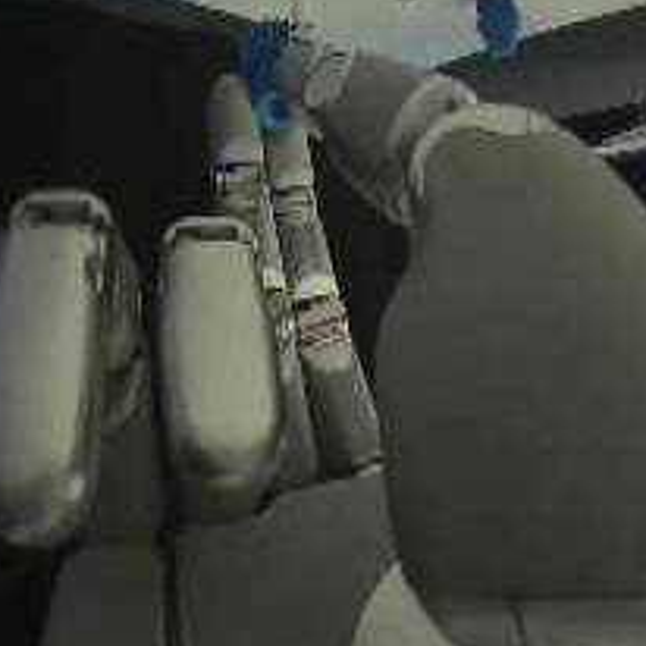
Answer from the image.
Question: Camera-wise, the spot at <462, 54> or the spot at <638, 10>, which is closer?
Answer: The spot at <638, 10>

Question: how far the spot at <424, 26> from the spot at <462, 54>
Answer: 63 mm

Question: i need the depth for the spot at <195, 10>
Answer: 144 mm

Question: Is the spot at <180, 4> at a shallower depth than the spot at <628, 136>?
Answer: Yes

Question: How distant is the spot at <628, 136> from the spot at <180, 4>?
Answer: 1586 mm

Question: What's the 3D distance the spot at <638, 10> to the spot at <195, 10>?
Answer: 241 mm

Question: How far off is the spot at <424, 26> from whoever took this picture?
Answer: 193 mm

